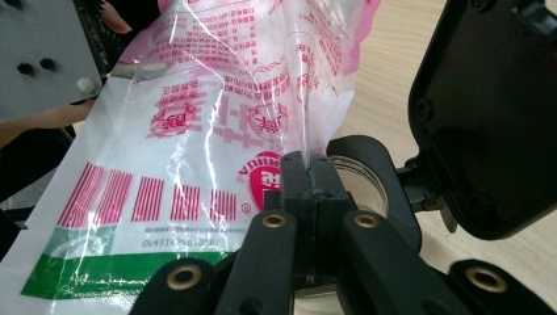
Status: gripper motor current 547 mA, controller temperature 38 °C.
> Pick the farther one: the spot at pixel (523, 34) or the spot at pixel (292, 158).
The spot at pixel (292, 158).
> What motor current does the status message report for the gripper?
The reported gripper motor current is 547 mA.
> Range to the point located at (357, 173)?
Approx. 0.152 m.
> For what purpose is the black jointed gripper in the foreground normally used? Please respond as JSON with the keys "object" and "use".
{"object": "black jointed gripper", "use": "grasping and holding objects"}
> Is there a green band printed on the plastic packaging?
Yes, there is.
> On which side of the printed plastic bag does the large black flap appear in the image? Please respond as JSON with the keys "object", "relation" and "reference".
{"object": "large black flap", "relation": "to the right of", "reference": "printed plastic bag"}
